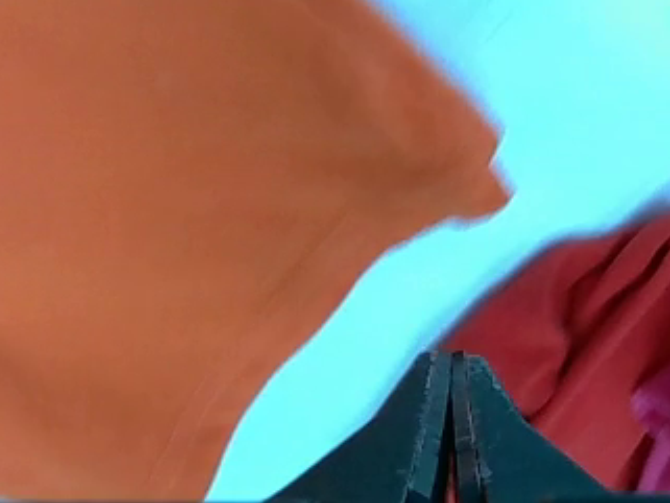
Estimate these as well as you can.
1. What's the depth of the point at 447,44 in this frame? I need it in centimetres.
18
2. So how much further back is the point at 593,380 than the point at 94,76, then? I need it in centimetres.
9
3. how far is the point at 447,44 from the point at 117,412 in real life
I need it in centimetres.
13
4. Say the depth of the point at 117,412. I need it in centimetres.
23
5. Depth reading at the point at 280,378? I need it in centimetres.
24
6. Could you estimate how far the point at 535,309 is from the camera? I need it in centimetres.
24
7. At what distance from the camera does the point at 483,328 appear? I need it in centimetres.
24
8. Measure the straight-line distance from the point at 280,378 to the point at 483,328. I need it in centimetres.
6
